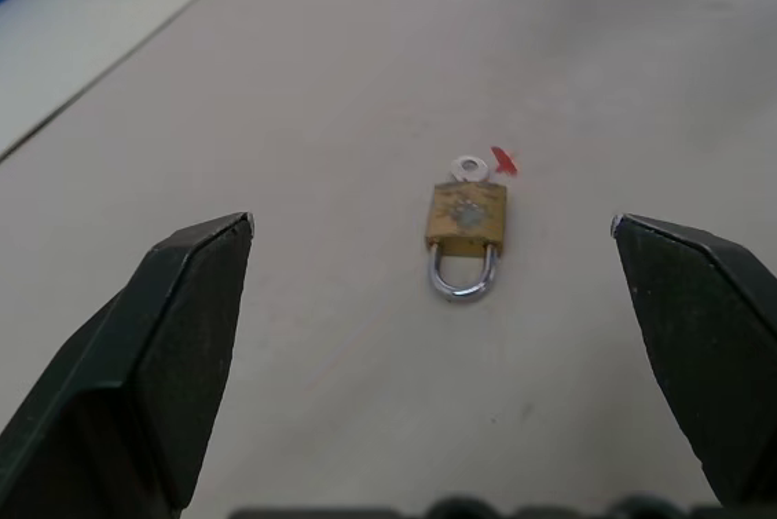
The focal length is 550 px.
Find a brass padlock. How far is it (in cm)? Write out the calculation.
Pixel: (468, 209)
Edge pixels: (425, 237), (502, 244)
Apparent size = √((502 - 425)² + (244 - 237)²) = 77 px
Actual size ≈ 2.4 cm
Distance = focal length · actual size / apparent size = 550 · 2.4 / 77 = 17.1 cm
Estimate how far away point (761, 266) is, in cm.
7.3
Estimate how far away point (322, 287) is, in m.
0.172
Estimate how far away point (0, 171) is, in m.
0.254
